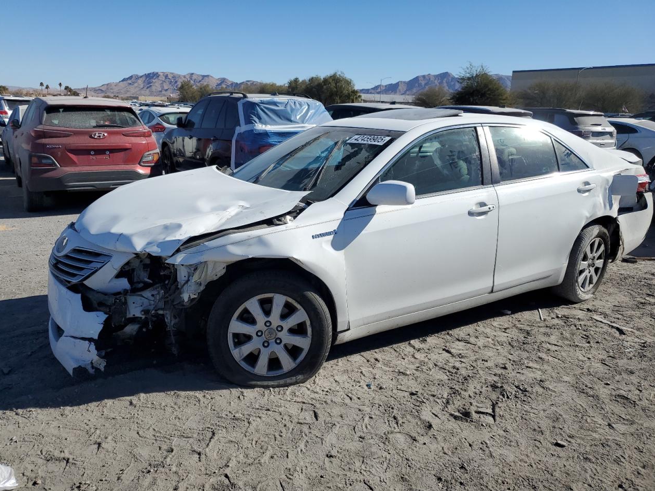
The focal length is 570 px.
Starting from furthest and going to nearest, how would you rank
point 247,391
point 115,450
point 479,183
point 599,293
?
point 599,293
point 479,183
point 247,391
point 115,450

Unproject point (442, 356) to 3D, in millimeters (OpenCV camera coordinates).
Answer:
(859, 827, 4209)

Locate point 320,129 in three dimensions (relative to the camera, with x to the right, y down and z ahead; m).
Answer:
(-0.06, -0.99, 4.86)

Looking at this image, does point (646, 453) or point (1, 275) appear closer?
point (646, 453)

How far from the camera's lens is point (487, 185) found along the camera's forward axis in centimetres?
435

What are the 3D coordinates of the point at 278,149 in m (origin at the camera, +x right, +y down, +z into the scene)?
(-0.43, -0.85, 4.97)

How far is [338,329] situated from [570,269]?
2424 mm

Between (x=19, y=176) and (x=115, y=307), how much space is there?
331 inches

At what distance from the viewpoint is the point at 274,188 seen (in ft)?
13.6

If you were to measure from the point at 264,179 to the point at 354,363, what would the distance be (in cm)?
160

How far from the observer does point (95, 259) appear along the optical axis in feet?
11.8

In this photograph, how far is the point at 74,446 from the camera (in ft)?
9.96

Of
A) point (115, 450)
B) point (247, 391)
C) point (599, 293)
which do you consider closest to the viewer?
point (115, 450)

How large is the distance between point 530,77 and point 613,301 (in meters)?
59.6

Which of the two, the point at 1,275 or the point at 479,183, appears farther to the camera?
the point at 1,275

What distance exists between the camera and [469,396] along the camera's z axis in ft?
11.9

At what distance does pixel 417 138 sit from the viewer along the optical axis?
4117 mm

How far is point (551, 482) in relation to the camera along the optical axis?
9.33ft

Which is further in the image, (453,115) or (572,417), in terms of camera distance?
(453,115)

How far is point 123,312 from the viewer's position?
3.53m

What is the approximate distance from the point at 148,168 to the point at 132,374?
611cm

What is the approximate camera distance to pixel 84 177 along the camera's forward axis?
8617mm

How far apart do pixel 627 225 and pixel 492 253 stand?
191 centimetres
